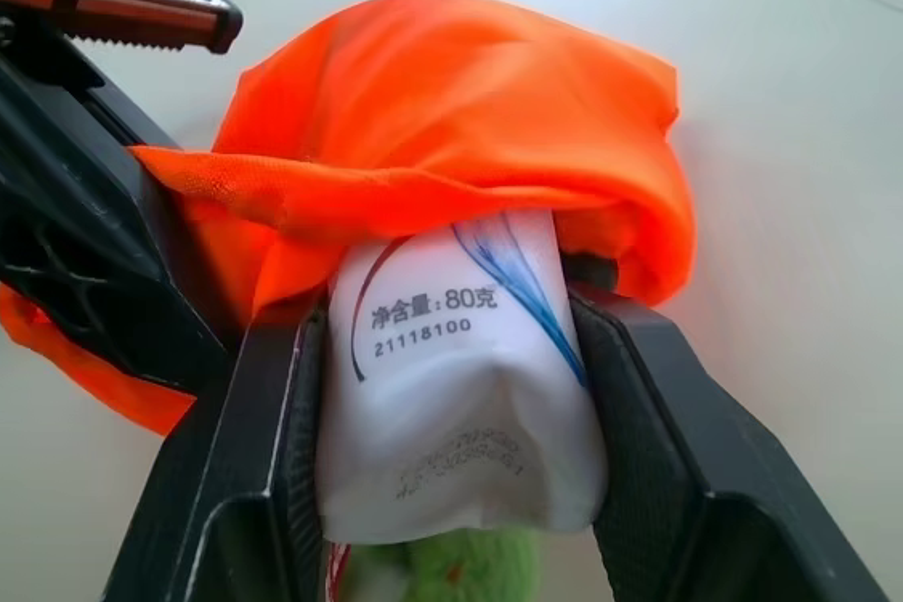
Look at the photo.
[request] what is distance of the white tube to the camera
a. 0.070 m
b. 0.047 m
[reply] a
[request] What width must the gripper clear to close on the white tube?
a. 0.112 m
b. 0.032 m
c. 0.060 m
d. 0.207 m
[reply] b
